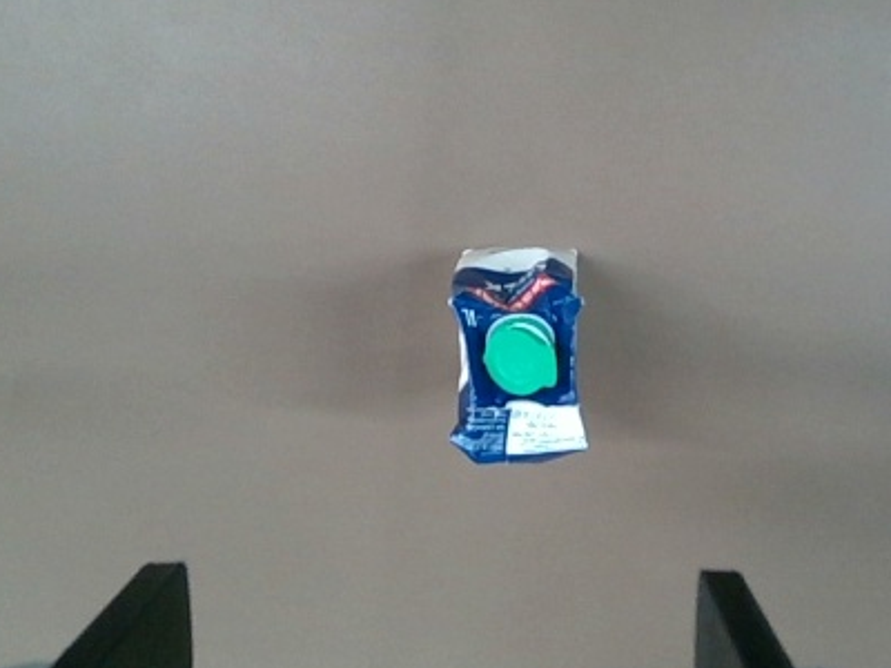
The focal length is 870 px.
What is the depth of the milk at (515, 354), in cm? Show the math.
Real size ≈ 5.2 cm
Edges: (463, 355), (576, 353)
Size in the image = sqrt((576 - 463)^2 + (355 - 353)^2) = 113 px
Depth = focal length * real size / size in the image = 870 * 5.2 / 113 = 40.0 cm
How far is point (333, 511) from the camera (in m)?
0.598
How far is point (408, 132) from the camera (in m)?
0.555
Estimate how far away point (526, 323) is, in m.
0.391
